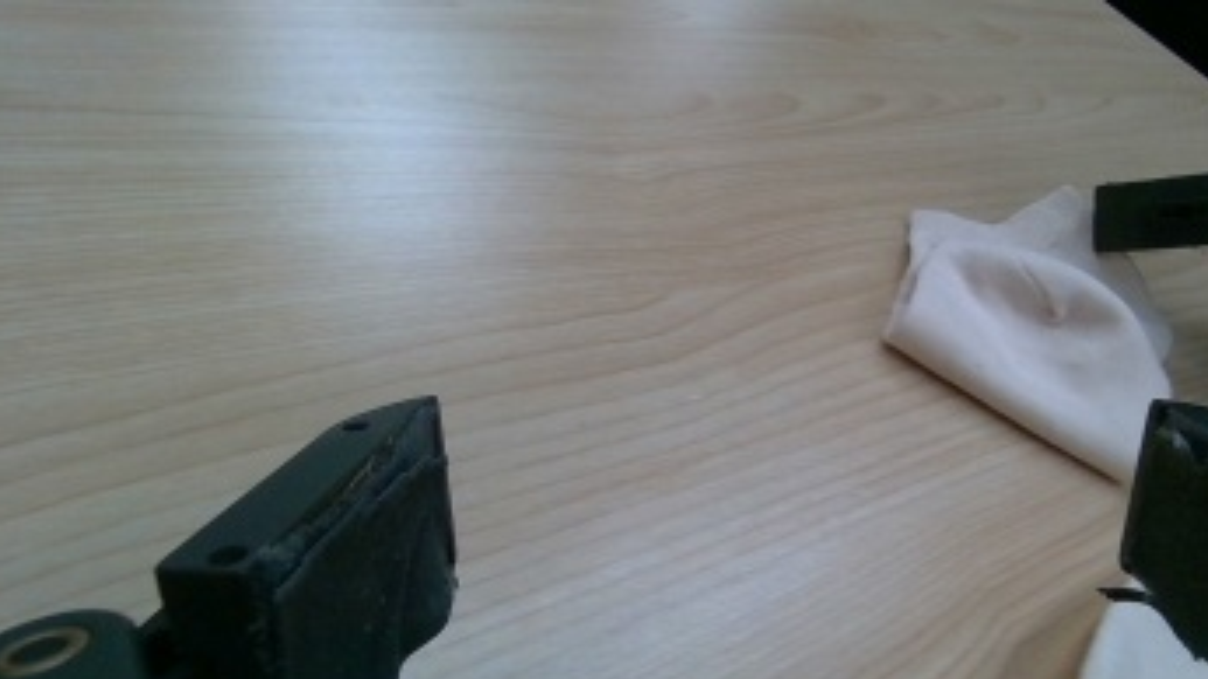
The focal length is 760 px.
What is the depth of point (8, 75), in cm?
18.3
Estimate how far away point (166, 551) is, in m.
0.129
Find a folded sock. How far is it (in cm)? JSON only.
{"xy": [1020, 323], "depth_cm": 23.8}
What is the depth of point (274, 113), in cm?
20.4
